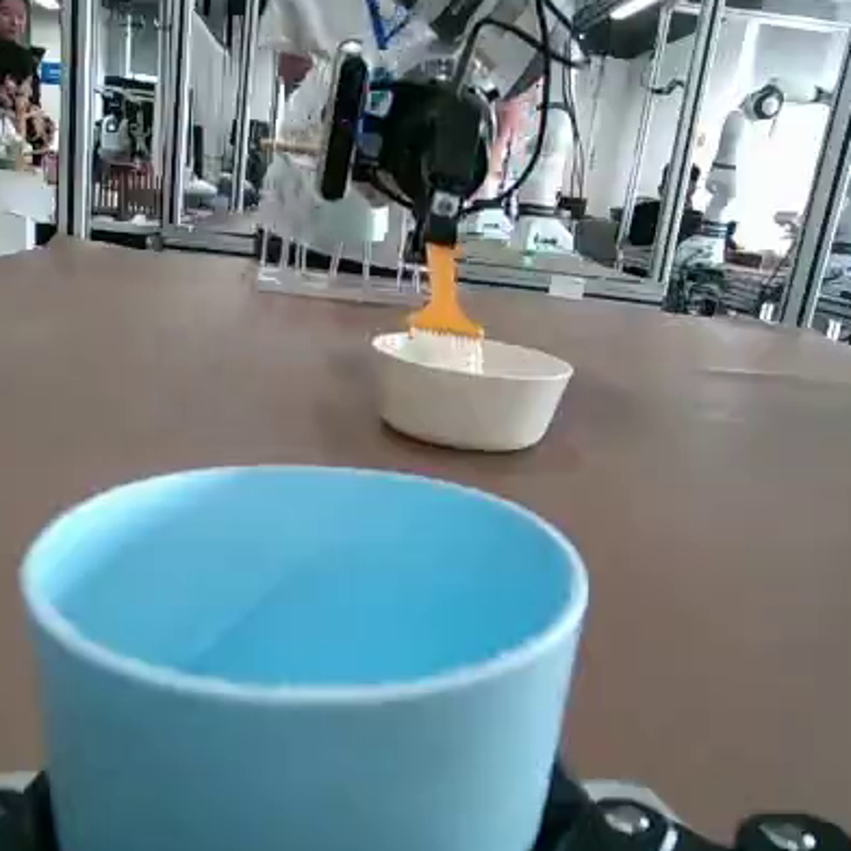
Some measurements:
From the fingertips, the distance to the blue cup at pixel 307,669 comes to 2 cm.
